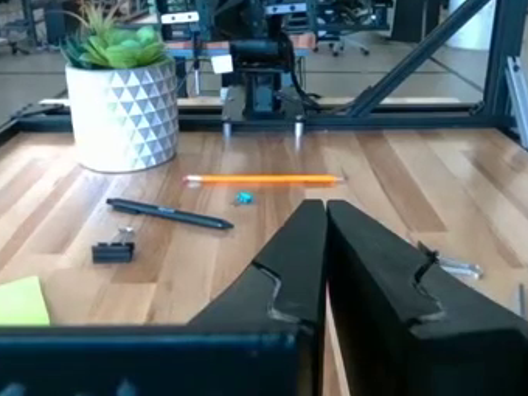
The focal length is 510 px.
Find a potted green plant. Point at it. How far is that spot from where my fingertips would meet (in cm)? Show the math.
Where the fingertips would meet: at (334, 225), depth ≈ 11.0 cm
Potted green plant: at (120, 64), depth ≈ 57.8 cm
Ahead = object depth - fingertip depth = 57.8 - 11.0 = 46.8 cm
Right of the fingertips ≈ -20.2 cm
Down from the fingertips ≈ -10.3 cm
Straight-line distance = √(ahead² + right² + down²) = √(46.8² + (-20.2)² + (-10.3)²) = 52.0 cm
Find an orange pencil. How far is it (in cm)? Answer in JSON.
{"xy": [210, 179], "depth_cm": 59.6}
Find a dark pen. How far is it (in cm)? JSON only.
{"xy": [126, 205], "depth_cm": 52.3}
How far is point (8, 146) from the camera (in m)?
0.695
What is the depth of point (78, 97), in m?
0.594
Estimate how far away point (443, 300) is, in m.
0.064
